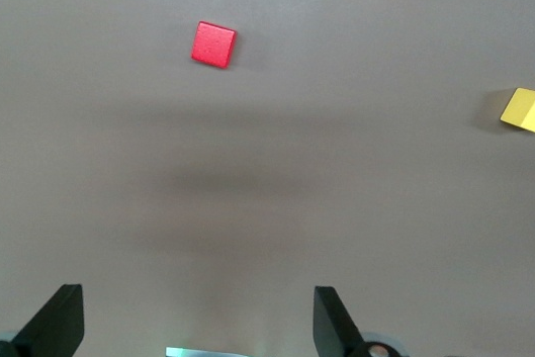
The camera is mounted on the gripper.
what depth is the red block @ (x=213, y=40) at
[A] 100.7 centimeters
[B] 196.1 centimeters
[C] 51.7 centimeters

[C]

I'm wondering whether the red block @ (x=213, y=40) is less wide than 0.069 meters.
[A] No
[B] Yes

[B]

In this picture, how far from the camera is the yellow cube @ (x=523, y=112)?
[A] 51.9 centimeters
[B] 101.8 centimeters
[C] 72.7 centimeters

[A]

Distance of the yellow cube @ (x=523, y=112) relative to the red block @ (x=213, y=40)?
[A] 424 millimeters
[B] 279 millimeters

[A]

